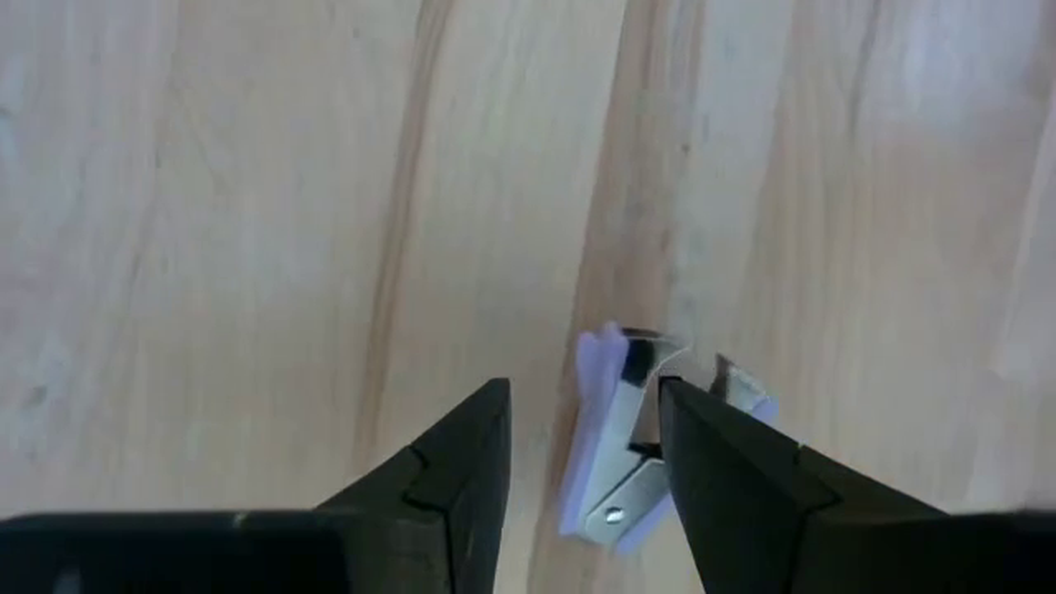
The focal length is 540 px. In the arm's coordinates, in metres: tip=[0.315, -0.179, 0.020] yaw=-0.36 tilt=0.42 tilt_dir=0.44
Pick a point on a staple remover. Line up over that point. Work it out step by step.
Staple remover: pixel (614, 444)
Spot straight below the gripper: (546, 375)
Error right in the image ≈ 0.012 m
Error up in the image ≈ -0.016 m
Image right, in the arm's axes = (cos(yaw), sin(yaw)) = (cos(-0.36), sin(-0.36)) = (0.936, -0.352)
Image up, in the arm's axes = (-sin(yaw), cos(yaw)) = (0.352, 0.936)
Move = error right × image right + error up × image up = 0.012 × (0.936, -0.352) + (-0.016) × (0.352, 0.936) = (0.006, -0.019) m
Target = tip + move = (0.315, -0.179) + (0.006, -0.019) = (0.321, -0.198) m
Distance to move = √(0.006² + (-0.019)²) = 0.01992 m
Lined up already (within 0.02 m)? 0.01992 < 0.02, so yes
